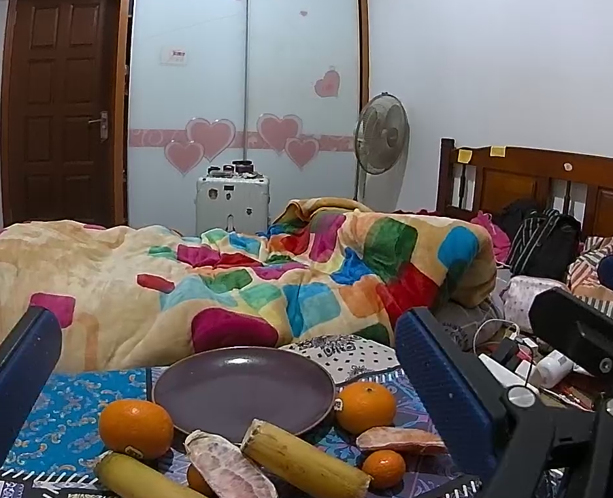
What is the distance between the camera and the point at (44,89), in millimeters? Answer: approx. 2167 mm
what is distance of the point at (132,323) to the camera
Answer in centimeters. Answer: approx. 65 cm
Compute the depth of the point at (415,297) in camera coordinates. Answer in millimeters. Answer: approx. 842 mm
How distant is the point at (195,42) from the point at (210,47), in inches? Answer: approx. 3 in
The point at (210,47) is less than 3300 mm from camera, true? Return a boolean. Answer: true
